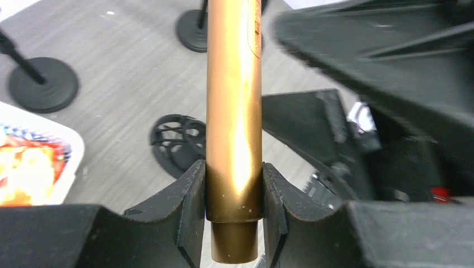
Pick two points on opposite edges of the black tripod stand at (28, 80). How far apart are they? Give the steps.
Real span ≈ 9.5 cm
Edges: (17, 102), (40, 57)
Span in the image = √((40 - 17)² + (102 - 57)²) = 51 px
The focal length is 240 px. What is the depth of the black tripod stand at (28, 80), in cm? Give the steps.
Depth = focal length × real span / span in the image = 240 × 9.5 / 51 = 44.7 cm
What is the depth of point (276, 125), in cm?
16.4
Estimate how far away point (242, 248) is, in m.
0.122
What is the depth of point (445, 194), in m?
0.127
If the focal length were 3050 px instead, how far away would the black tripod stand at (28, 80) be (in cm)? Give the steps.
Depth = focal length × real span / span in the image = 3050 × 9.5 / 51 = 568.1 cm
